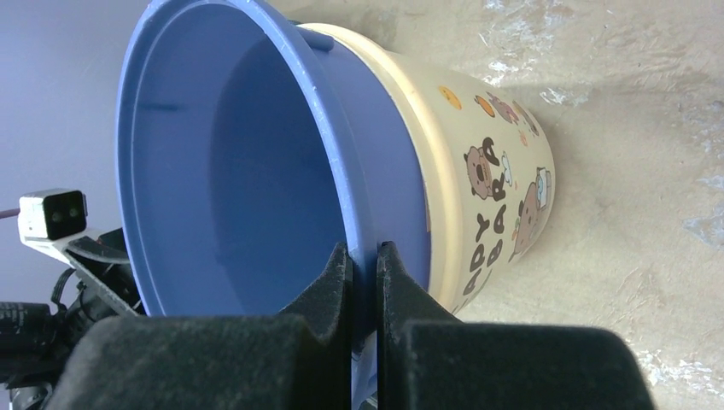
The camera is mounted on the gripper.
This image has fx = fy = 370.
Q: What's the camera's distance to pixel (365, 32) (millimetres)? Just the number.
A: 538
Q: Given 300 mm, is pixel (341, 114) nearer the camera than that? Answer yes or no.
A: yes
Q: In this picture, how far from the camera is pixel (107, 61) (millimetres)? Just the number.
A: 634
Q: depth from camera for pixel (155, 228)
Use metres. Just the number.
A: 0.273
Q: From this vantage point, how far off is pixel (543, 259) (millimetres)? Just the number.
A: 379
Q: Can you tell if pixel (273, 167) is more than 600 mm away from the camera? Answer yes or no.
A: no
